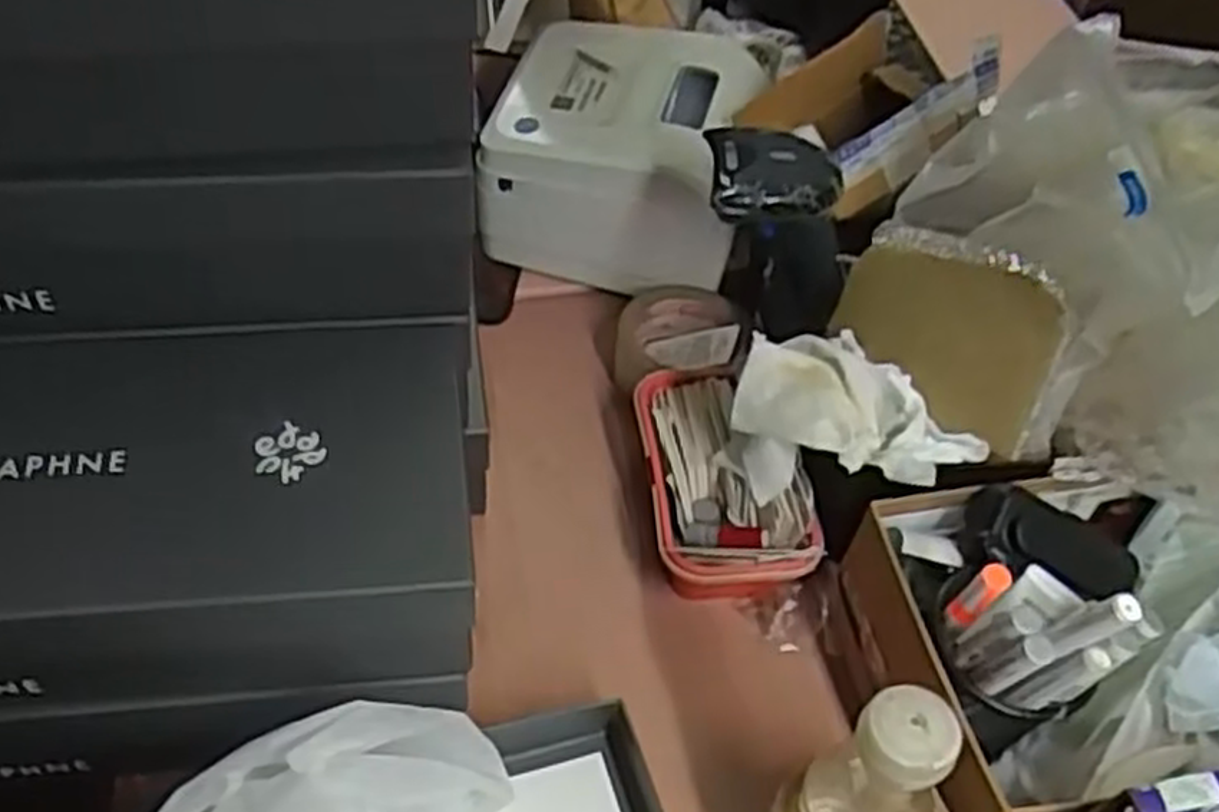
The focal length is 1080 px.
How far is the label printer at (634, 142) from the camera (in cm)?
83.8
